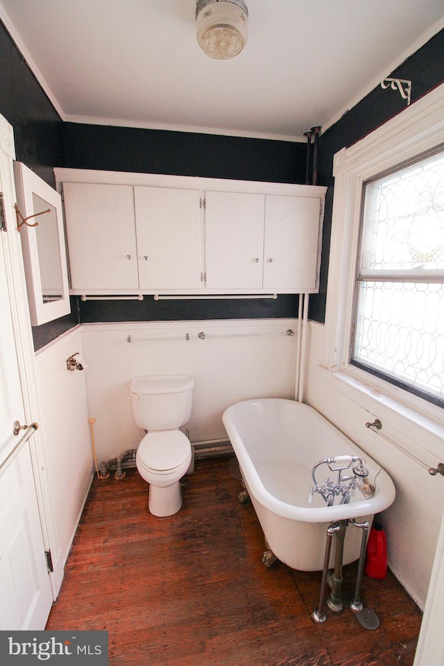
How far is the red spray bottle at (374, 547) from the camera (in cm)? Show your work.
Edge pixels: (377, 522), (375, 579)
Actual size ~ 29.0 cm
Size in the image = sqrt((377 - 375)**2 + (579 - 522)**2) = 57 px
Focal length ~ 290 px
Distance = focal length * actual size / size in the image = 290 * 29.0 / 57 = 147.5 cm
